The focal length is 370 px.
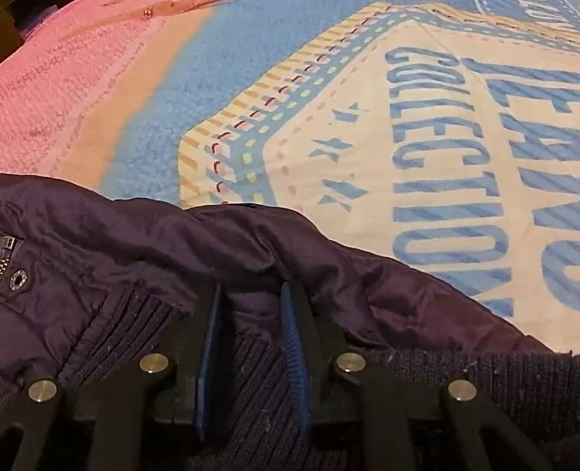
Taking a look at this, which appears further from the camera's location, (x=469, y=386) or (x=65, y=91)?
(x=65, y=91)

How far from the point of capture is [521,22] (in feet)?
0.779

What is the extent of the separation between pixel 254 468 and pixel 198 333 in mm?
45

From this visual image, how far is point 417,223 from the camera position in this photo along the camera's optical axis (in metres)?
0.156

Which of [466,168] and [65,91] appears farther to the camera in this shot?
[65,91]

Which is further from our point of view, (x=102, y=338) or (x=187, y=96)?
(x=187, y=96)

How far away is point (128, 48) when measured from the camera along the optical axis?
0.302m

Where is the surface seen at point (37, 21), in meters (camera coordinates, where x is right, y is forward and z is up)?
(-1.119, 1.151, 0.942)

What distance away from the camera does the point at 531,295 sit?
5.07 inches

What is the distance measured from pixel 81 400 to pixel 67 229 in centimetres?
10.3

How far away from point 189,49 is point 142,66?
0.143ft

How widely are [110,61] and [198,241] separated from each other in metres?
0.268

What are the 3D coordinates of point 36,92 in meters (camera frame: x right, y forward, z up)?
(-0.259, 0.291, 0.142)

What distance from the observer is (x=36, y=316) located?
124 mm

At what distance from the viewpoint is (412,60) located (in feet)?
0.722

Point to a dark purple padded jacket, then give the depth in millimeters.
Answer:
(101, 257), 139 millimeters

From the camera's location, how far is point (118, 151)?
0.214m

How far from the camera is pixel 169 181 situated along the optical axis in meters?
0.192
